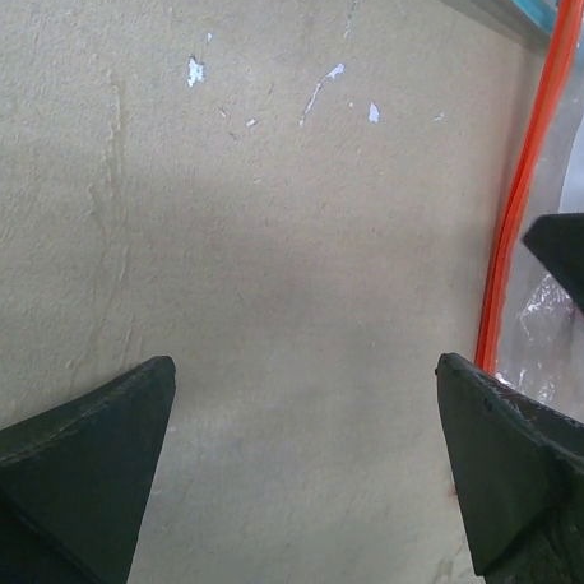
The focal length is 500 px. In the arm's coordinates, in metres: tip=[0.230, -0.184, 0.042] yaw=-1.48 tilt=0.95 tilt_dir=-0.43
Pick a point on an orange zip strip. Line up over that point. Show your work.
Orange zip strip: pixel (573, 4)
Going straight down, the gripper lands at: (257, 350)
Offset right in the image ≈ 0.138 m
Offset up in the image ≈ 0.146 m
Image right, in the arm's axes = (cos(yaw), sin(yaw)) = (cos(-1.48), sin(-1.48)) = (0.091, -0.996)
Image up, in the arm's axes = (-sin(yaw), cos(yaw)) = (0.996, 0.091)
Move = offset right × image right + offset up × image up = 0.138 × (0.091, -0.996) + 0.146 × (0.996, 0.091) = (0.158, -0.124) m
New position = tip + move = (0.230, -0.184) + (0.158, -0.124) = (0.388, -0.308) m
Distance to move = √(0.158² + (-0.124)²) = 0.201 m
Lined up to begin with (within 0.02 m)? 0.201 ≥ 0.02, so no
